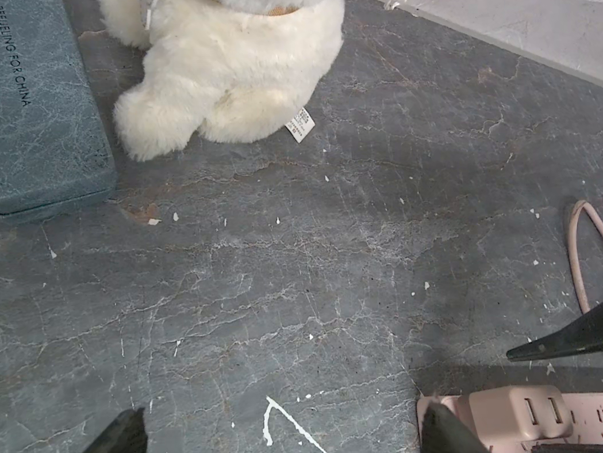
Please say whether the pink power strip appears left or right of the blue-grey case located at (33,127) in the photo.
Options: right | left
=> right
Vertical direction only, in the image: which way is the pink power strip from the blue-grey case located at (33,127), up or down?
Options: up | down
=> down
